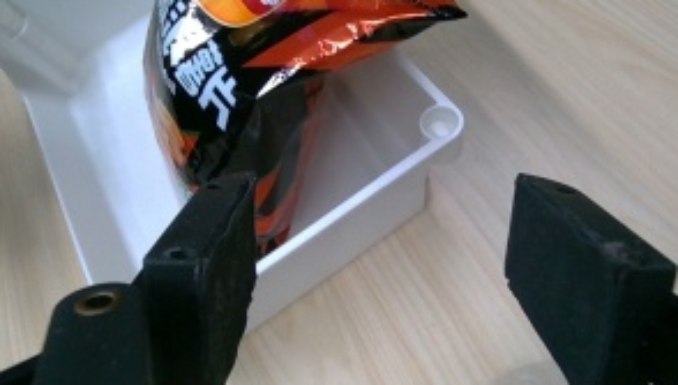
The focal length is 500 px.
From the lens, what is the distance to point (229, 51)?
0.20 meters

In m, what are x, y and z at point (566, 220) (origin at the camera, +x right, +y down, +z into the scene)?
(0.037, 0.004, 0.081)

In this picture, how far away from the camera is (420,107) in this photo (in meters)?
0.24

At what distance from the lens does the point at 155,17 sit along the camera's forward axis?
0.24 meters

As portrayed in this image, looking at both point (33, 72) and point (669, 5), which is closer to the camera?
point (669, 5)

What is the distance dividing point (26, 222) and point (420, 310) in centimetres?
28.4

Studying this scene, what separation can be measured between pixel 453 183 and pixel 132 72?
0.873 ft

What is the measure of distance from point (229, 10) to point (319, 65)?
0.06 meters

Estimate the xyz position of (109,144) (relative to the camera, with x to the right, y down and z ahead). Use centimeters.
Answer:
(-17.0, -3.6, 36.7)

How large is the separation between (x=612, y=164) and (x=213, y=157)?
0.697ft

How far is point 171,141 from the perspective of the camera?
245mm

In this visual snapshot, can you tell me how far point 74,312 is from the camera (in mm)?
64

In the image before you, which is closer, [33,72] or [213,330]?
[213,330]

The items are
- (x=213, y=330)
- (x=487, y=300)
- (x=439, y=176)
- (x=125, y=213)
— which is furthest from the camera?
(x=125, y=213)

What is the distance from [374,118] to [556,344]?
0.24 metres

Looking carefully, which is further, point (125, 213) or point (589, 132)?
point (125, 213)

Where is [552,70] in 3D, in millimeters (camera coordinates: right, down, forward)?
(132, -76, 307)

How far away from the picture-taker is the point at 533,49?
316mm

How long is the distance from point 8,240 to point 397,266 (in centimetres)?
27.7

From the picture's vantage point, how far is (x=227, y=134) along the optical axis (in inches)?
8.08

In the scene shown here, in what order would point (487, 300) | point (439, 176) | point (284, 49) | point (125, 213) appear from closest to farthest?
point (284, 49)
point (487, 300)
point (439, 176)
point (125, 213)

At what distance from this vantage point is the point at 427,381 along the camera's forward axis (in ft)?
0.83

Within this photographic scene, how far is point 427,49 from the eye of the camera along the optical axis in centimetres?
33.4
